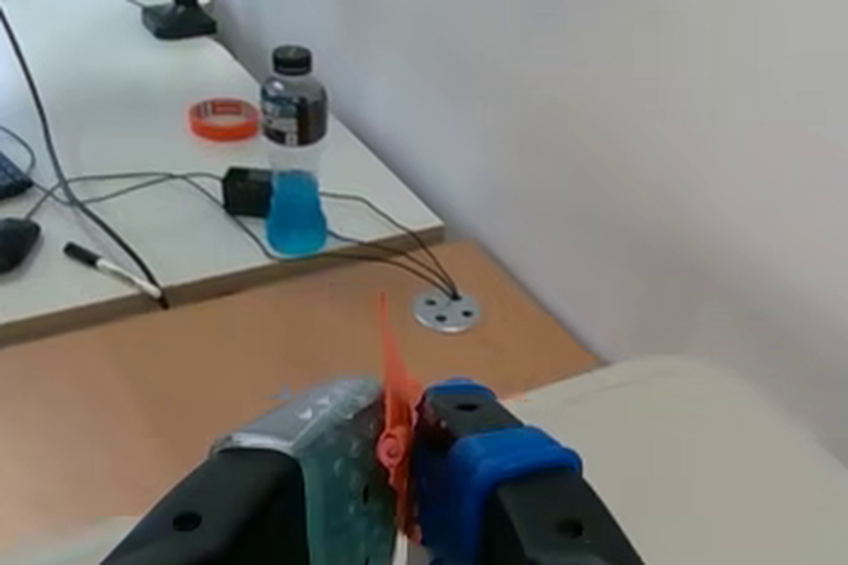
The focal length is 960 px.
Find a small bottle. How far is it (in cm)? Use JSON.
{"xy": [293, 96], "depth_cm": 94.4}
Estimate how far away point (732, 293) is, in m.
0.807
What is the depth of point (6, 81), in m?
1.291
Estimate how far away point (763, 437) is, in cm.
59.1
